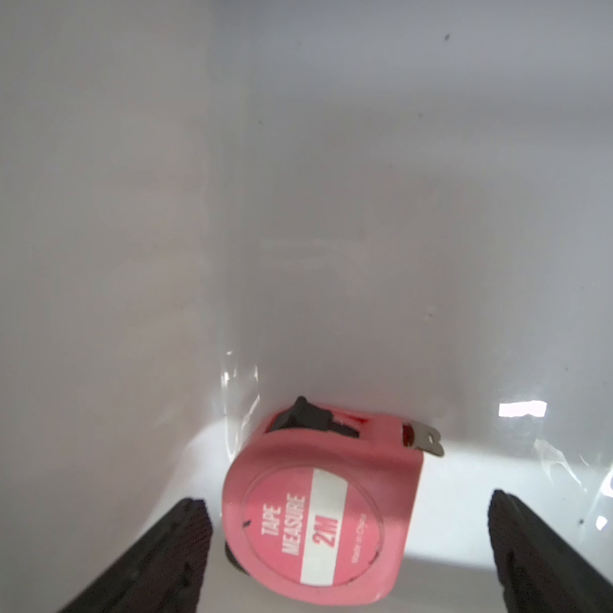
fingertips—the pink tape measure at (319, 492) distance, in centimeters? 1.0 centimeters
